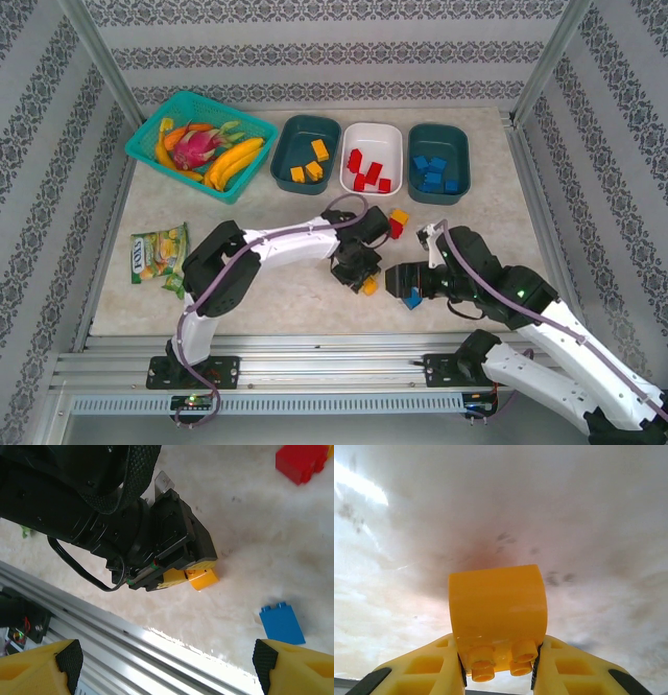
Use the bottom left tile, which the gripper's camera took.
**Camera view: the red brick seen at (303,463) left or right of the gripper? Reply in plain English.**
Compared with the jaws, the red brick seen at (303,463) is off to the right.

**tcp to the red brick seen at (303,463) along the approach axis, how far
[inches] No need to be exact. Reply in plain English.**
Looking down the gripper's axis, the fingertips are behind the red brick seen at (303,463) by 7 in.

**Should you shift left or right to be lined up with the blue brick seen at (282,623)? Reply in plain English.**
With the gripper as reference, the blue brick seen at (282,623) sits to the right.

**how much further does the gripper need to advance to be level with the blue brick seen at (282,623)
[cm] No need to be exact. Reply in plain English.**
The gripper's remaining advance to be level with the blue brick seen at (282,623) is 9 cm.

